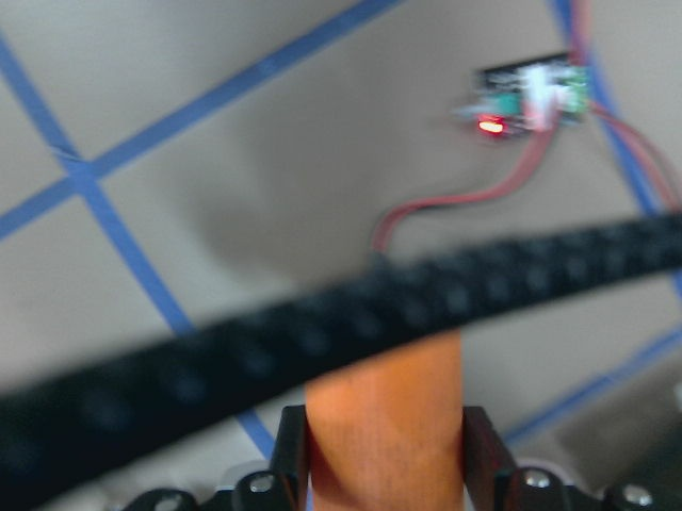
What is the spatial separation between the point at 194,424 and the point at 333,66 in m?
0.175

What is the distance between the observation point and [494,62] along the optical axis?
9.22 inches

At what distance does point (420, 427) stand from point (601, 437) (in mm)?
197

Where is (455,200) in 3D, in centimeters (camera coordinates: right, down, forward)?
(5.5, -2.8, 24.3)

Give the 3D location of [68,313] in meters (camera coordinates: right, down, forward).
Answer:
(-0.129, 0.026, 0.232)

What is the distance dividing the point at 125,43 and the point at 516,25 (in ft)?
0.586

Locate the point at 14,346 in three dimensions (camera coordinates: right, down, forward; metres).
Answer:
(-0.155, 0.042, 0.232)

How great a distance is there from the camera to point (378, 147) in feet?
0.772

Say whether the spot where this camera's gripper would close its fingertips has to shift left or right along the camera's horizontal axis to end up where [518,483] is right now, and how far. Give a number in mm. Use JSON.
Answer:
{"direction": "right", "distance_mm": 26}

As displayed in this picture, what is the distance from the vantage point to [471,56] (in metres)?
0.233

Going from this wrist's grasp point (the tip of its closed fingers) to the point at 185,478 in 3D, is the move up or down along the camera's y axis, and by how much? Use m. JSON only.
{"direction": "down", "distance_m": 0.055}

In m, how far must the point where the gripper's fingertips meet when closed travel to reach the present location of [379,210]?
0.113

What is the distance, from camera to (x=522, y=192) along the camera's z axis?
0.246m

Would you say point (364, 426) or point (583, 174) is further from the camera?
point (583, 174)

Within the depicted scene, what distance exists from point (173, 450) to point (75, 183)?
0.139 meters

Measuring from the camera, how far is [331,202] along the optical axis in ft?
0.778

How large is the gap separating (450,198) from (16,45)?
206mm

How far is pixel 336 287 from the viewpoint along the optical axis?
0.438 feet

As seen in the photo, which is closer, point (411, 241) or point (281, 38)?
point (281, 38)

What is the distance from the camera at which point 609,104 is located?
244 millimetres

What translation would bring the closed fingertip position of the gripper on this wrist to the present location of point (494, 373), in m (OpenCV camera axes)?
(0.067, 0.004, 0.100)

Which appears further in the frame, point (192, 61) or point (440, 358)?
point (192, 61)

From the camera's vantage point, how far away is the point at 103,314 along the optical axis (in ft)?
0.767

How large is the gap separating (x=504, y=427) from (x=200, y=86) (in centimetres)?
23.0

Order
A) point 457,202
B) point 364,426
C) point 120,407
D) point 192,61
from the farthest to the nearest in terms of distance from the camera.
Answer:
point 457,202, point 192,61, point 364,426, point 120,407

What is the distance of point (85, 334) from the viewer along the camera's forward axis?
9.22 inches

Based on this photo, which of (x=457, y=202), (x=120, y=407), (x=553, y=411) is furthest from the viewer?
(x=553, y=411)
